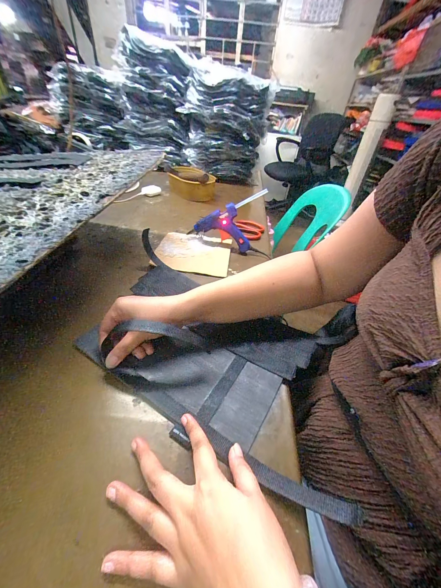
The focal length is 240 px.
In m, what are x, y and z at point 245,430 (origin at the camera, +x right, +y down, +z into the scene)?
(0.027, 0.147, 0.256)

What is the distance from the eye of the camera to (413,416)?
172mm

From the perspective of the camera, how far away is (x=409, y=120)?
5.199 feet

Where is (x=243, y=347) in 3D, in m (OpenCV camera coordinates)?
(0.033, 0.076, 0.341)

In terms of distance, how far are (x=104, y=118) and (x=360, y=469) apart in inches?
49.24

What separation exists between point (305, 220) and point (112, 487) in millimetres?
1071

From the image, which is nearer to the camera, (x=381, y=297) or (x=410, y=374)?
(x=410, y=374)

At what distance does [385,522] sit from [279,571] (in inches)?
6.52

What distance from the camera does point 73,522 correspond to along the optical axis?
202 millimetres

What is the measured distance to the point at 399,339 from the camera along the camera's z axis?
7.46 inches

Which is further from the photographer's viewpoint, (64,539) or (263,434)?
(263,434)

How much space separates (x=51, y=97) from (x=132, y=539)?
1.306m

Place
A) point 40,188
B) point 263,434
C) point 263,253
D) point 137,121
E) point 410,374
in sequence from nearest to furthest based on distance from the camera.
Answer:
point 410,374 → point 263,434 → point 40,188 → point 263,253 → point 137,121

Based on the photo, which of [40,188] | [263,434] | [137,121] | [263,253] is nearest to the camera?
[263,434]

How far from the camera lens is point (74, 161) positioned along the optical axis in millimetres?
420

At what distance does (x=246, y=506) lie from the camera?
0.562 feet

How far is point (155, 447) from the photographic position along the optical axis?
0.241 metres

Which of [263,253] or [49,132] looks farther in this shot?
[49,132]

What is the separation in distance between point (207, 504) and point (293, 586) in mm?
65

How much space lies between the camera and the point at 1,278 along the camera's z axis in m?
0.184

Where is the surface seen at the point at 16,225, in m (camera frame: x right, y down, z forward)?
(-0.204, -0.069, 0.240)

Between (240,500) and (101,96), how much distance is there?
1209 mm

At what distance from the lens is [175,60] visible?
78.9 cm
